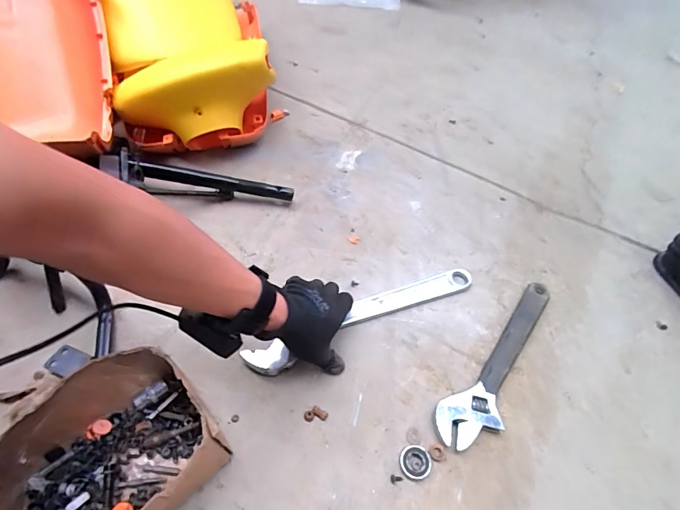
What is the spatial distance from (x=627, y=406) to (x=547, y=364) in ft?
0.338

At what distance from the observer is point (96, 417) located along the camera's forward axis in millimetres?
438

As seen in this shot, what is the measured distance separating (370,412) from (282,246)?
0.968 ft

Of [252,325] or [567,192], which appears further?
[567,192]

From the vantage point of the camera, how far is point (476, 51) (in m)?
1.157

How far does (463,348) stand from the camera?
0.530m

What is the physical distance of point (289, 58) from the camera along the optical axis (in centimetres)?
103.6

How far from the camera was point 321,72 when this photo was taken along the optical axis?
3.246 ft

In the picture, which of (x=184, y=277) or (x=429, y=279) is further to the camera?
(x=429, y=279)

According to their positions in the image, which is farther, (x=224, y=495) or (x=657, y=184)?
(x=657, y=184)

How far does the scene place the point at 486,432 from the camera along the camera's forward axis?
0.461 m

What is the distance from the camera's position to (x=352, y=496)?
42.0 cm

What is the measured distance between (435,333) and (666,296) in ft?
1.262

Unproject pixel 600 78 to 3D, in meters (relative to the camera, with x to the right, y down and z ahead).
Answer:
(0.727, -0.491, 1.058)

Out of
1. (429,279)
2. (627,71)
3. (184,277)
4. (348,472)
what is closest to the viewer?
(184,277)

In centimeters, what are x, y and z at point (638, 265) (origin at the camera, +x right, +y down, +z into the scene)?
(50.2, 1.7, 63.8)

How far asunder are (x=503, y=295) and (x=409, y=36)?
907 mm

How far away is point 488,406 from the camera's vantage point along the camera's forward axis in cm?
47.1

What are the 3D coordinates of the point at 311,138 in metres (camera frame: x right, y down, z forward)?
(-0.061, -0.254, 0.825)

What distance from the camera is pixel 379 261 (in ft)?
2.045

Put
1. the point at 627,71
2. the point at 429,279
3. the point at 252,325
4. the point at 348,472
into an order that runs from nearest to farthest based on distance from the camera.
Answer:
the point at 252,325 < the point at 348,472 < the point at 429,279 < the point at 627,71

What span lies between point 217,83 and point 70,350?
0.476m

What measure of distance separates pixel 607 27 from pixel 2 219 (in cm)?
166.0
